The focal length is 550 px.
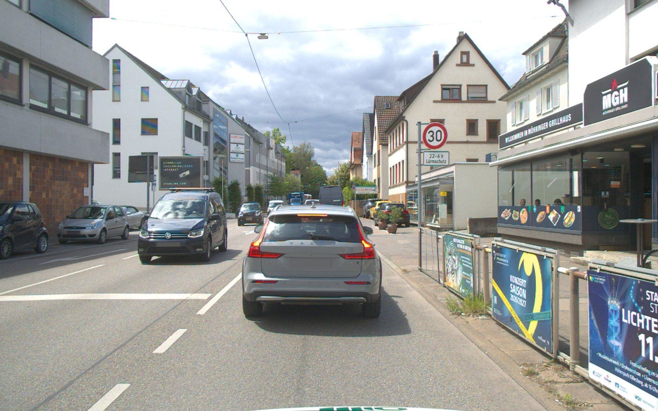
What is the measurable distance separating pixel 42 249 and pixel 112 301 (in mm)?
10249

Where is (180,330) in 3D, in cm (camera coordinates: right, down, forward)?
(-185, 147, 666)

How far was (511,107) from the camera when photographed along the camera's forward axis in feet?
117

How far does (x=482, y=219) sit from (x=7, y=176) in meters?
19.1

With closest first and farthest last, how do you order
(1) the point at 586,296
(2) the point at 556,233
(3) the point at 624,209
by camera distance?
(1) the point at 586,296
(3) the point at 624,209
(2) the point at 556,233

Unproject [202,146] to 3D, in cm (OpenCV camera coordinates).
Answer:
(-1463, -583, 6121)

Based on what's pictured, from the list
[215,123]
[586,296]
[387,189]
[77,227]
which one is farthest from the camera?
[215,123]

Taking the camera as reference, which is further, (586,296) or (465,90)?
(465,90)

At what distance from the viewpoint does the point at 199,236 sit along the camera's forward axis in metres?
14.3

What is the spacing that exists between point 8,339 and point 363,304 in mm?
4047

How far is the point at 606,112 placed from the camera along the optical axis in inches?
498

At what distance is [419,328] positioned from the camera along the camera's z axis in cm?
695

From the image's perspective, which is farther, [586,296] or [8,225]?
[8,225]

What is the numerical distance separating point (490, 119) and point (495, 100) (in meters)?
1.40

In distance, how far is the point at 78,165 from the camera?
26659 mm

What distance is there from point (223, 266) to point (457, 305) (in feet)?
23.4

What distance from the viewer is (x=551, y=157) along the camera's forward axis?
1554 cm

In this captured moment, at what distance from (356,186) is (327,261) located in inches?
2027

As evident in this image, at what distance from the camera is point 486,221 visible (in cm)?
2363

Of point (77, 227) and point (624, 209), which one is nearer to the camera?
point (624, 209)

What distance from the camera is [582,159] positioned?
53.9 ft

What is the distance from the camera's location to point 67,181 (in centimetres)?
2561

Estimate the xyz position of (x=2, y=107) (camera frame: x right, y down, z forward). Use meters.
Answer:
(-12.12, -3.31, 20.24)
